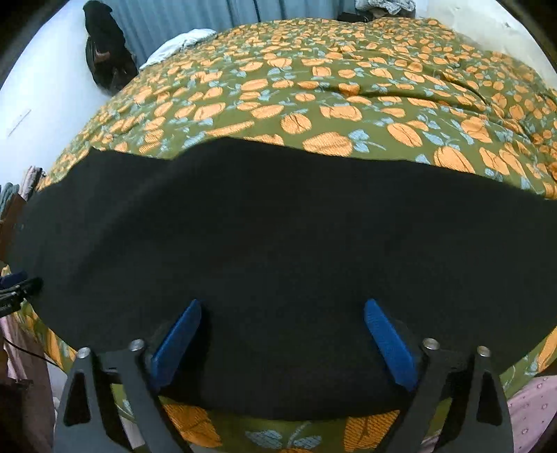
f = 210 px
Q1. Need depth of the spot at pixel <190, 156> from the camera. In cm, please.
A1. 15.2 cm

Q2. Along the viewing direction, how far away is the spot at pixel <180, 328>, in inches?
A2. 3.3 in

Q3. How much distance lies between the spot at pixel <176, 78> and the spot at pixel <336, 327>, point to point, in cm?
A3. 57.9 cm

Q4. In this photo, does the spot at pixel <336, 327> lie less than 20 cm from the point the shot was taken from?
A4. yep

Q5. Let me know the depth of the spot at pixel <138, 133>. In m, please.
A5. 0.260 m

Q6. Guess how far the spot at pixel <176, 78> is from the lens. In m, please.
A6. 0.362 m

